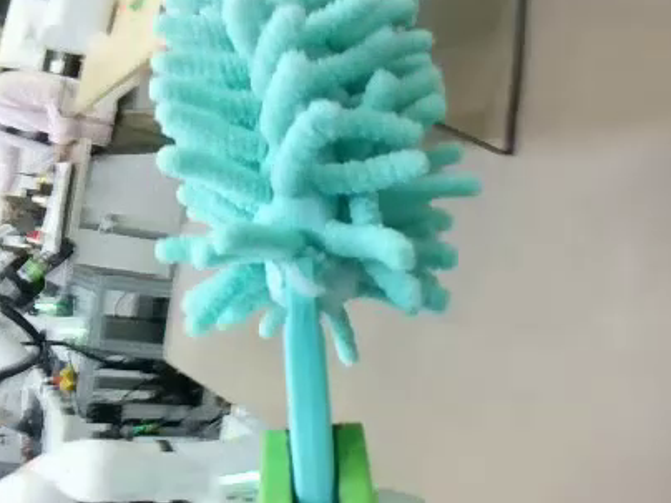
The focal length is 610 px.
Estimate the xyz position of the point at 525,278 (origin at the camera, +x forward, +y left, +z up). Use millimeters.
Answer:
(594, -193, -25)

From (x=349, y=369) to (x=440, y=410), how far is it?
210mm

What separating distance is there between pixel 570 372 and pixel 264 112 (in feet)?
1.580

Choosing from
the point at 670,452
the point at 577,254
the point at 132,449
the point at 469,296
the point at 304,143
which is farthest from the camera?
the point at 132,449

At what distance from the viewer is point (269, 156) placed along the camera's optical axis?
131 millimetres

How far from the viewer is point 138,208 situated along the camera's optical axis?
389.8 cm

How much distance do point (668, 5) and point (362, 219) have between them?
50.0 cm

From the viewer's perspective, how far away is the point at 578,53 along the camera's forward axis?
56.1 centimetres

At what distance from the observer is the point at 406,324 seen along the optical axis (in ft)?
2.489

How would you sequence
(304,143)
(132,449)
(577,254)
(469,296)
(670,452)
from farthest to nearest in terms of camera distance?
1. (132,449)
2. (469,296)
3. (577,254)
4. (670,452)
5. (304,143)

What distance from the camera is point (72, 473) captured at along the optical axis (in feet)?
3.309

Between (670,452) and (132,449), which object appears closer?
(670,452)

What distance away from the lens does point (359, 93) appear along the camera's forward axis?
13.4 cm

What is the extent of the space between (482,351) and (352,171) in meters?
0.544

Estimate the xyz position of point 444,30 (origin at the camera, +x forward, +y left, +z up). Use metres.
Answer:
(0.760, -0.146, 0.292)

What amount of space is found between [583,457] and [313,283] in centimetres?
46.3

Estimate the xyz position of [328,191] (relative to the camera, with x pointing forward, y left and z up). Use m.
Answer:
(0.127, 0.001, 0.013)

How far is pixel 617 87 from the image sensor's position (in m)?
0.516

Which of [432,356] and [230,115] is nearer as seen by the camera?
[230,115]

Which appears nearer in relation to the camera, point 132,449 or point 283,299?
point 283,299

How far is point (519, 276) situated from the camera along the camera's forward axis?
1.977ft

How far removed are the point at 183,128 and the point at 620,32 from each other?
523mm

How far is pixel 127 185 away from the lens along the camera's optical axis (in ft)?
12.594
